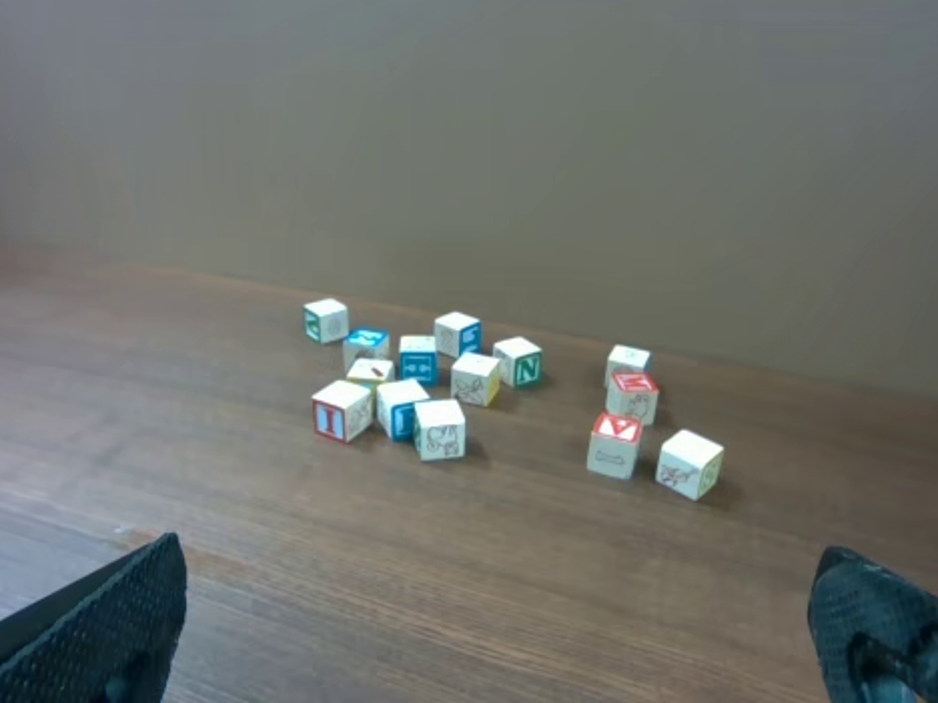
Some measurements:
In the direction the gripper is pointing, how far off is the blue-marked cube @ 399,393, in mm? 336 millimeters.
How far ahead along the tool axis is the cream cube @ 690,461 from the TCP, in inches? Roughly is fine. 11 inches.
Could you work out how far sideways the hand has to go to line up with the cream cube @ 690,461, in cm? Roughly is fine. 12 centimeters to the right.
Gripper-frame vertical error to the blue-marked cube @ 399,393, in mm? 157 millimeters down.
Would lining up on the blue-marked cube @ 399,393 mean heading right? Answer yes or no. No.
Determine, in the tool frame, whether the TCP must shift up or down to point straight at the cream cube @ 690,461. Down.
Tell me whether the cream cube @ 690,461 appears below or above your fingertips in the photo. Above.
